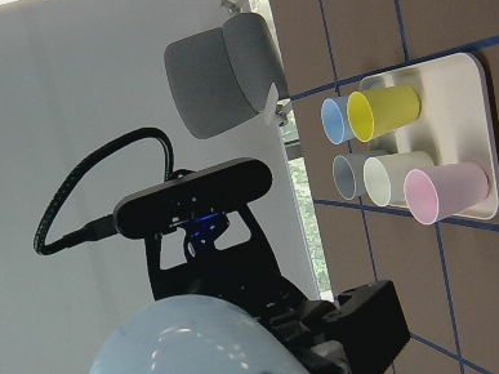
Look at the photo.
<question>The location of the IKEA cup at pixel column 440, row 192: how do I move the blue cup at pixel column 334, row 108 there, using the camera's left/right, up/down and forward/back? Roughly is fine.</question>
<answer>0.08 metres right / 0.15 metres down / 0.21 metres back.</answer>
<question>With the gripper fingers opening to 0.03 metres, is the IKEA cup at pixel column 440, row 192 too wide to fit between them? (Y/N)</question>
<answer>Y.</answer>
